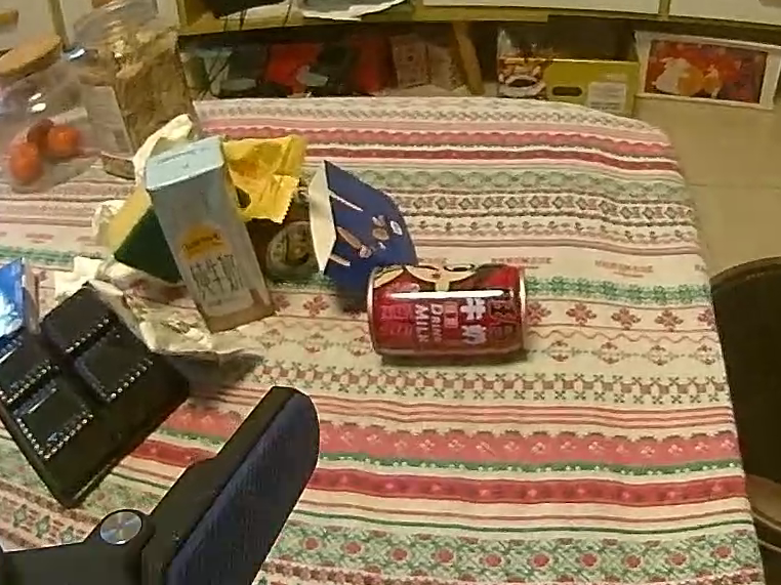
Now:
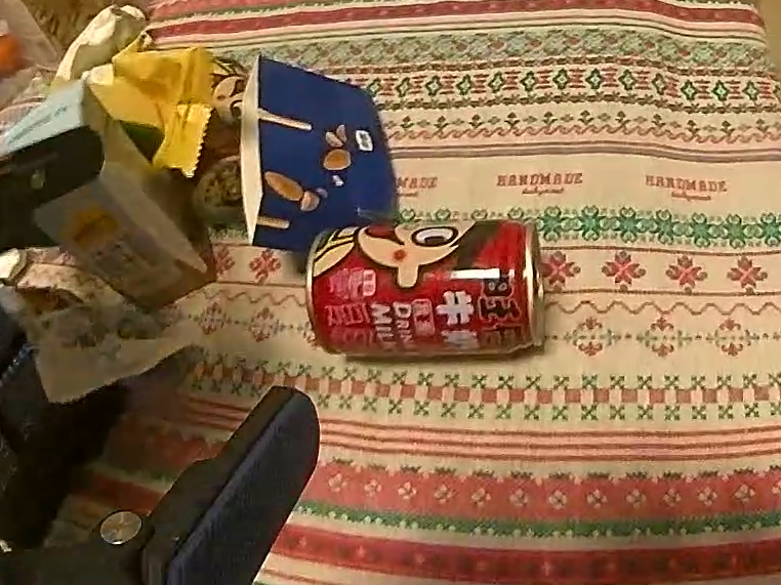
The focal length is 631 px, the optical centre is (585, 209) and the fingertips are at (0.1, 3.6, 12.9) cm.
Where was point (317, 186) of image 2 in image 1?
[370, 244]
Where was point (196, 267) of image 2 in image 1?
[263, 300]
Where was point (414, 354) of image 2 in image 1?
[437, 353]
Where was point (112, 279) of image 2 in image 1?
[197, 292]
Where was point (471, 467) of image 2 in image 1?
[476, 428]
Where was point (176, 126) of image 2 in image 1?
[268, 191]
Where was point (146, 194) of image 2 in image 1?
[245, 229]
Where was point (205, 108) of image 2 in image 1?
[295, 179]
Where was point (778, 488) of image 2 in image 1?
[700, 446]
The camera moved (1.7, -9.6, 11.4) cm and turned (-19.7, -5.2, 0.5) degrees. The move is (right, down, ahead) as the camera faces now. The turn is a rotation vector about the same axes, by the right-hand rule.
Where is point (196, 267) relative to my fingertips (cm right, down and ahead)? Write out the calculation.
In image 1: (263, 300)
Lens distortion: large, but it mostly cancels out here
With the camera's turn undone = (263, 300) rotated by (19.7, 5.2, -0.5) degrees = (330, 84)
Parallax in y = 84 - 267 = -183 px
Pixels from centre = 84 - 209 = -125 px
Depth = (focal length × move down - pixels from centre × move ahead) / parallax = (631 × (-9.6) - (-125) × 11.4) / (-183) = (-6057.6 - (-1425)) / (-183) = -4632.6 / (-183) = 25.3 cm
Right of the camera ≈ -18.1 cm
Down from the camera ≈ 2.7 cm
Offset = (right, down, depth) - fingertips = (-18.1, 2.7, 25.3) - (0.1, 3.6, 12.9) = (-18.2, -0.9, 12.4) cm
Is that point where the fingertips would close? no
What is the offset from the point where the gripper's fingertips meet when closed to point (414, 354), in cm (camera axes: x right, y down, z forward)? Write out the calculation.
In image 1: (437, 353)
Lens distortion: small
With the camera's turn undone = (437, 353) rotated by (19.7, 5.2, -0.5) degrees = (499, 134)
Parallax in y = 134 - 354 = -220 px
Pixels from centre = 134 - 209 = -75 px
Depth = (focal length × move down - pixels from centre × move ahead) / parallax = (631 × (-9.6) - (-75) × 11.4) / (-220) = (-6057.6 - (-855)) / (-220) = -5202.6 / (-220) = 23.6 cm
Right of the camera ≈ -6.7 cm
Down from the camera ≈ 5.7 cm
Offset = (right, down, depth) - fingertips = (-6.7, 5.7, 23.6) - (0.1, 3.6, 12.9) = (-6.8, 2.1, 10.7) cm
Is that point where the fingertips would close? no
